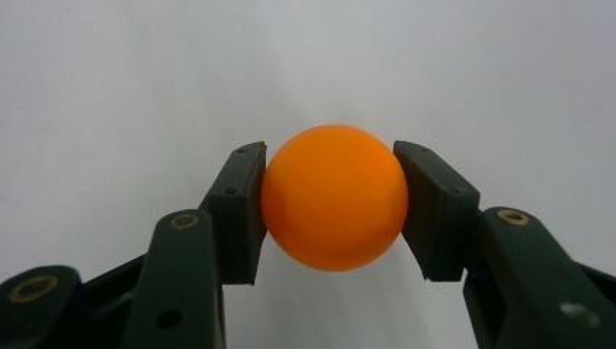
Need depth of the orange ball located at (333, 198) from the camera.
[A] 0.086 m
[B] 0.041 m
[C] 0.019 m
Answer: A
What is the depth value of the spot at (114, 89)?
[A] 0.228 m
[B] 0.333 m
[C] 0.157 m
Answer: C
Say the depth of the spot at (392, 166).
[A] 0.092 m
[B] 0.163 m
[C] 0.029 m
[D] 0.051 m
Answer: A
